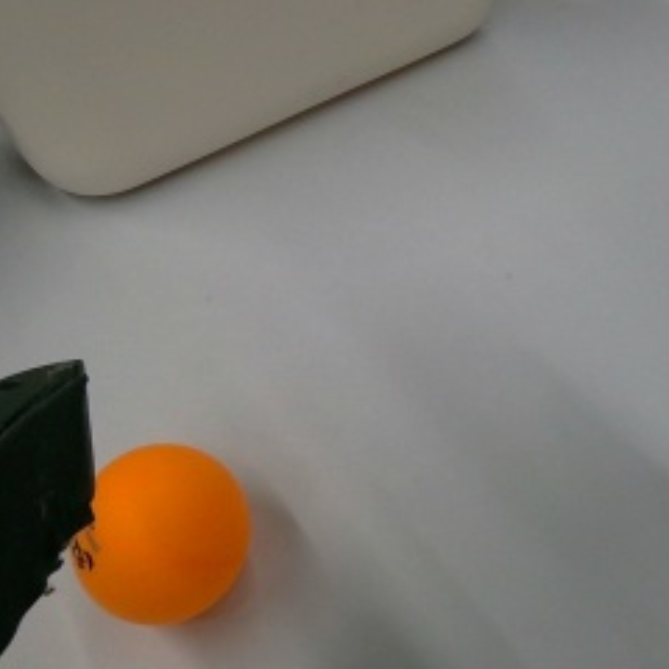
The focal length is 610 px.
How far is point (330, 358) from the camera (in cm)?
19.4
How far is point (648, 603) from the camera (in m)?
0.14
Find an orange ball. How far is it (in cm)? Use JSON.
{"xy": [160, 553], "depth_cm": 12.5}
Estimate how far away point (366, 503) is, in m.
0.16
